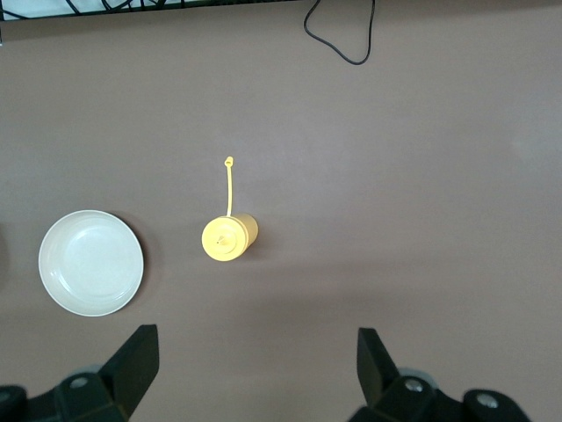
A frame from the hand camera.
1. Looking down the gripper's axis, how far ahead of the tips is the yellow squeeze bottle at (x=229, y=235)? No need to be exact. Tell me briefly.
12 inches or so.
2. Relative to my gripper, is the yellow squeeze bottle at (x=229, y=235) on the left or the right? Tell me briefly.
Left, I think.
